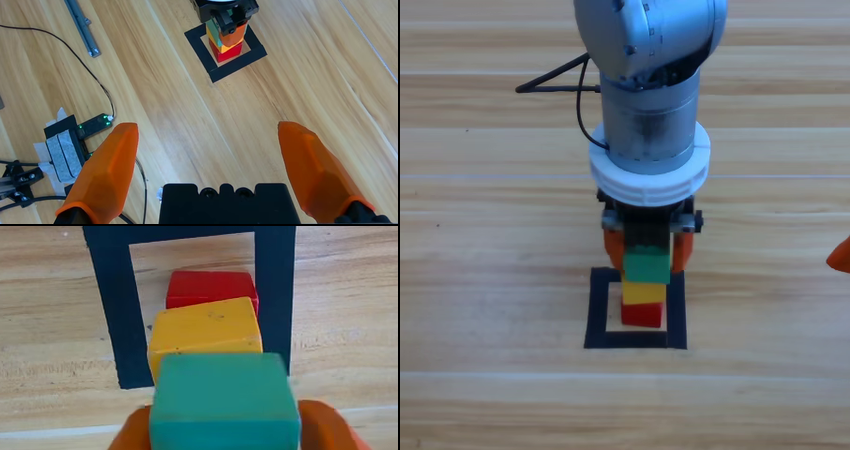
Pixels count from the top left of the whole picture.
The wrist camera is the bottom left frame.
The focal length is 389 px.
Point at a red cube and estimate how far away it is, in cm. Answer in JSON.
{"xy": [212, 285], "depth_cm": 18.0}
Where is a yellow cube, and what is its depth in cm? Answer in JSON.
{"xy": [205, 333], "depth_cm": 14.0}
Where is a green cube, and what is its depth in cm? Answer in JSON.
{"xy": [224, 433], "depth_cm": 10.5}
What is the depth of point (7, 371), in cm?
23.0
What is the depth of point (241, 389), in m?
0.11
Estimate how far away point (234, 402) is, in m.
0.11
